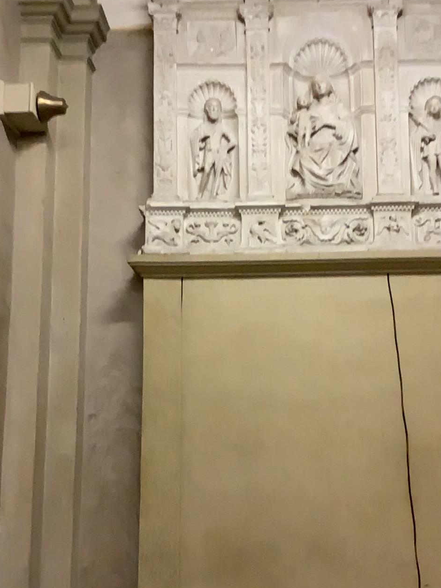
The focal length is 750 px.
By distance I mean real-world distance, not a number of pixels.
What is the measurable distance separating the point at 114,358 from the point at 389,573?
1998 millimetres

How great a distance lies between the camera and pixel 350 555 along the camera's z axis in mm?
3985

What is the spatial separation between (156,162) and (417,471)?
2.34 metres

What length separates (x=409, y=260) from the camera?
4278mm

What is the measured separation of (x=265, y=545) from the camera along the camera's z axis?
13.2ft

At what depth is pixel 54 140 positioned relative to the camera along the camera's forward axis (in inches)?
182

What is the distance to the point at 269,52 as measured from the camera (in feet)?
15.4

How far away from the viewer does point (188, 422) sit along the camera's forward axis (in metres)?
4.21

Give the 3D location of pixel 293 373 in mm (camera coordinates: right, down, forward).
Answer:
(415, 447, 4216)

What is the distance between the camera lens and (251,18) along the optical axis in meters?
4.76

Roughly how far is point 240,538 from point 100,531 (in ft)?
2.82

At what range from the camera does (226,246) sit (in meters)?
4.39

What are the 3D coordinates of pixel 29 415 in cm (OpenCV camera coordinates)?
(-107, 68, 424)

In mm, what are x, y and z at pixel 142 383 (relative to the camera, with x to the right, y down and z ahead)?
(-445, 513, 4308)

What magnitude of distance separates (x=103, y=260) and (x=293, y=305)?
4.01 ft

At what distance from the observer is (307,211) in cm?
444

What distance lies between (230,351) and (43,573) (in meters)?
1.59

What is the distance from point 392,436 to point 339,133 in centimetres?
183
